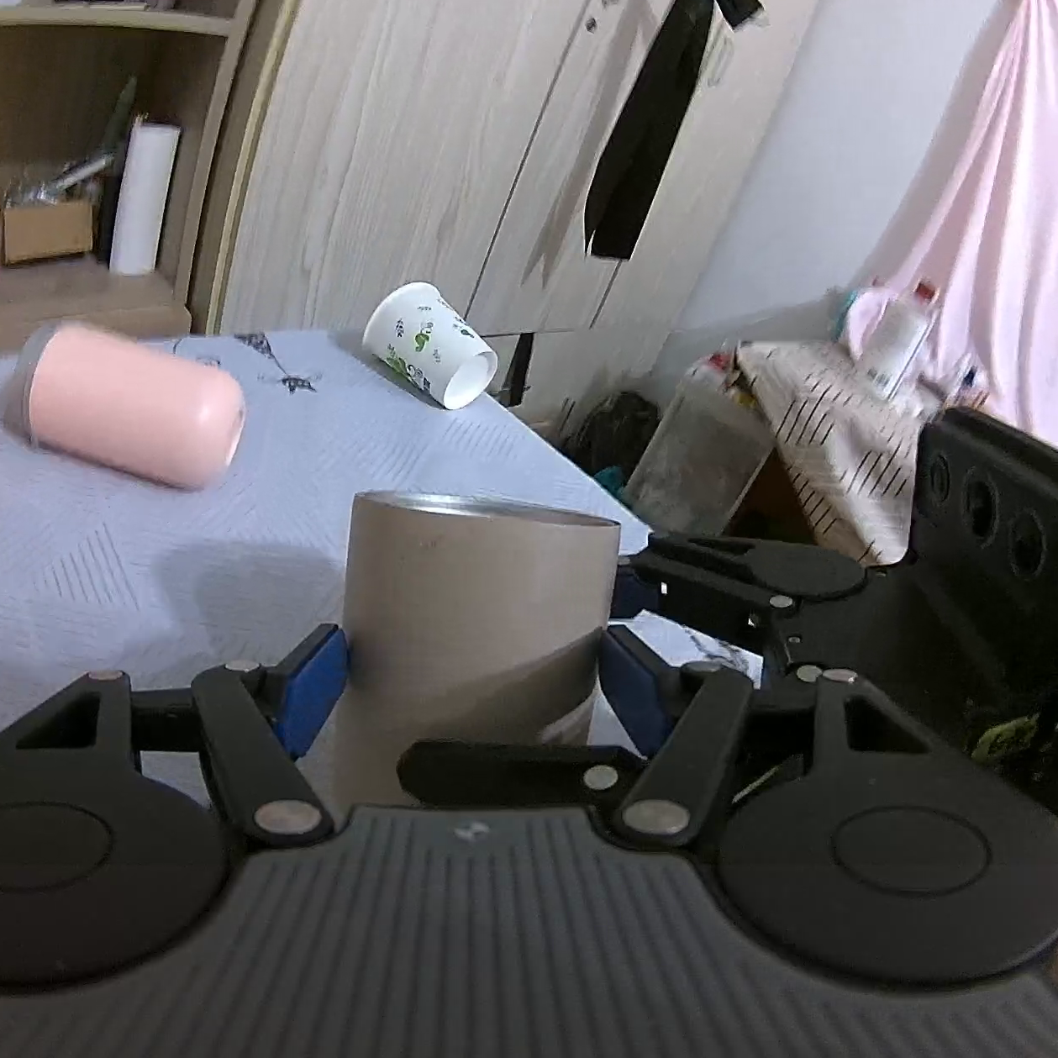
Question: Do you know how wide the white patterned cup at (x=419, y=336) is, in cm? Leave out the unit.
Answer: 6.0

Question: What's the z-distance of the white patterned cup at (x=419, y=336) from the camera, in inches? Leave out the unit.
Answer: 17.1

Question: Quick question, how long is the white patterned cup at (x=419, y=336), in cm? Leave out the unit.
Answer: 9.8

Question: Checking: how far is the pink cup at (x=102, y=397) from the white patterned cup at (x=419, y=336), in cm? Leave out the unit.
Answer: 23.4

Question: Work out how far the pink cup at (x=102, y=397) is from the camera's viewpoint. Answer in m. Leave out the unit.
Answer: 0.255

